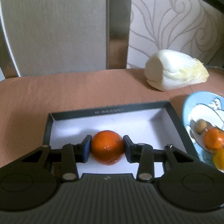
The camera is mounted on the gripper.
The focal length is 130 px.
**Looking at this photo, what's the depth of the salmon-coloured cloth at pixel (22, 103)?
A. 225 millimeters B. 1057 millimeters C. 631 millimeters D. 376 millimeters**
A

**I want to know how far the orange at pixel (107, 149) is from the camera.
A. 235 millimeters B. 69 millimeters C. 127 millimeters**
C

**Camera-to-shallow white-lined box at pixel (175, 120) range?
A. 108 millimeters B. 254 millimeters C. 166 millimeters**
C

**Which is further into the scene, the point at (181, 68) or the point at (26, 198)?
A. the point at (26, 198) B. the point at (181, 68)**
B

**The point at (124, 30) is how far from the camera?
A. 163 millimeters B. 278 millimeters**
B

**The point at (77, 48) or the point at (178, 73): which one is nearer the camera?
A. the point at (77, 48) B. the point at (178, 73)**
B

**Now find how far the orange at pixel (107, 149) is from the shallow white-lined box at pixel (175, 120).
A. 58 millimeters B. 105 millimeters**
B

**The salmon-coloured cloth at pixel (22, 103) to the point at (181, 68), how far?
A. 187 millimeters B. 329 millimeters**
B

